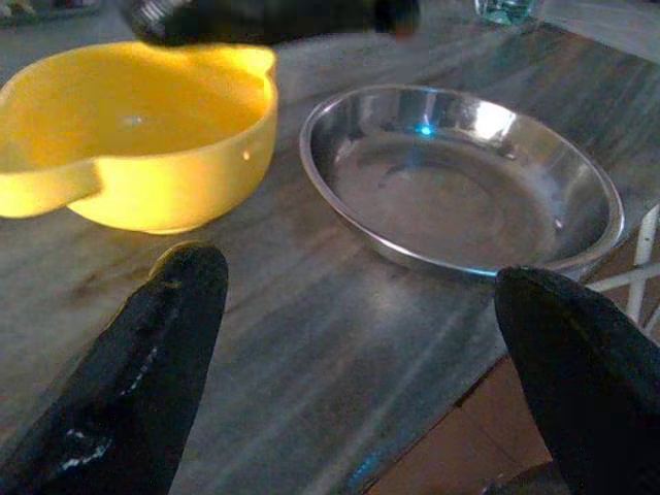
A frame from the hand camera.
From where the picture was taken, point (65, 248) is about 18.0 cm away.
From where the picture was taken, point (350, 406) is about 14.7 cm away.
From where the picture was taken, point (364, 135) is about 26.1 cm away.
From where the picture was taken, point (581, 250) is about 20.3 cm away.
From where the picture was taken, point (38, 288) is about 16.5 cm away.
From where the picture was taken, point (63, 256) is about 17.7 cm away.
